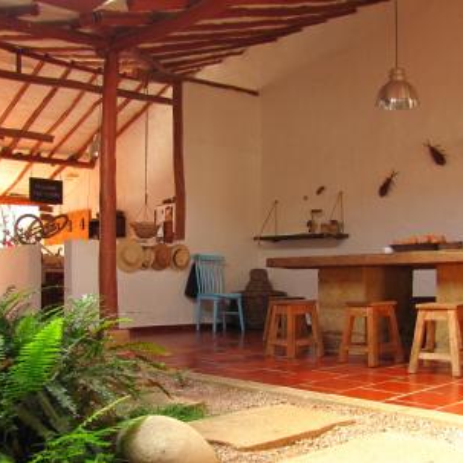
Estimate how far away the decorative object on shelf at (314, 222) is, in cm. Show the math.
Edges: (316, 208), (312, 233)
Actual span ≈ 31.8 cm
Span in the image = √((316 - 312)² + (233 - 208)²) = 25 px
Focal length ≈ 620 px
Distance = focal length · actual span / span in the image = 620 · 31.8 / 25 = 788.6 cm
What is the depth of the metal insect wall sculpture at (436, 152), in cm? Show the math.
Edges: (430, 142), (442, 166)
Actual span ≈ 28.9 cm
Span in the image = √((442 - 430)² + (166 - 142)²) = 27 px
Distance = focal length · actual span / span in the image = 620 · 28.9 / 27 = 663.6 cm
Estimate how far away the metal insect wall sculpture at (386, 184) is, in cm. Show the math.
Edges: (396, 171), (379, 197)
Actual span ≈ 35.9 cm
Span in the image = √((396 - 379)² + (197 - 171)²) = 31 px
Distance = focal length · actual span / span in the image = 620 · 35.9 / 31 = 718.0 cm
